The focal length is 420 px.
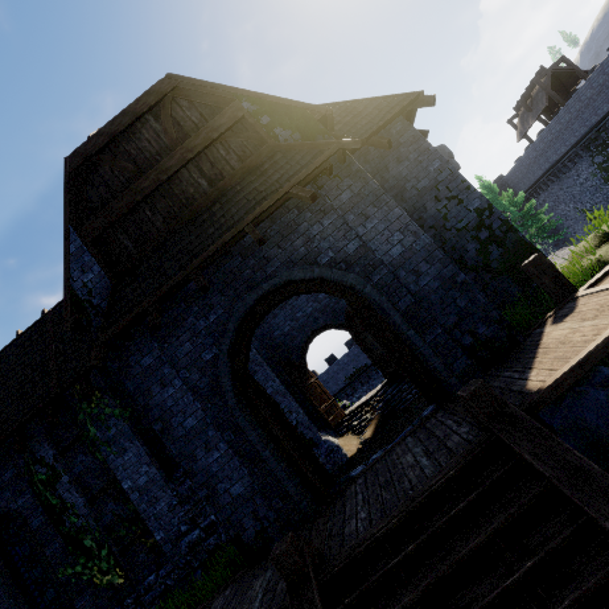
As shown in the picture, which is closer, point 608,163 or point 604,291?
point 604,291

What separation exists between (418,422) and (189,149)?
7.21 metres

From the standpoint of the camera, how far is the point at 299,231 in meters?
8.39

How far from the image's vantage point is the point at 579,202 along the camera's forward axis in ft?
128

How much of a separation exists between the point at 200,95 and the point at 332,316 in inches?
485

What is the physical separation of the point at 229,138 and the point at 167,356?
186 inches

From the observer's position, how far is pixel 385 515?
5.34m

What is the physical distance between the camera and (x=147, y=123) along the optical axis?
9.13m

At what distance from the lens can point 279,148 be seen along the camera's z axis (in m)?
8.53

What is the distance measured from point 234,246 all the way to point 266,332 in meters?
11.7

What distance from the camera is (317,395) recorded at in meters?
18.6

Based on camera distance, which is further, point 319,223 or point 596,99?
point 596,99

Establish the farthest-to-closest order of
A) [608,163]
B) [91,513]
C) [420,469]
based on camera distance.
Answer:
[608,163] → [91,513] → [420,469]

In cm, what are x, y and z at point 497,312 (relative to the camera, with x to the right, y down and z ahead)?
(349, 12, 776)

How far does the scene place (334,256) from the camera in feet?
27.1

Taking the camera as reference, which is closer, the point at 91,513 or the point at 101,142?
the point at 101,142

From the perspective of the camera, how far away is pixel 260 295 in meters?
8.08

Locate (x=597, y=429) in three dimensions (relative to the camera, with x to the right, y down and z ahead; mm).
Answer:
(3400, 1445, 5064)

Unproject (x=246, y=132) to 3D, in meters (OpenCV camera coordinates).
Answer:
(-1.25, -3.68, 8.83)

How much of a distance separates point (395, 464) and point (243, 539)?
316 centimetres

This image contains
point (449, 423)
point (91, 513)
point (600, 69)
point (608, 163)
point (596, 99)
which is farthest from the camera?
point (608, 163)

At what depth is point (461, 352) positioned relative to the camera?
779 centimetres

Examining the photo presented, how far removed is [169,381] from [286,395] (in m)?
8.38
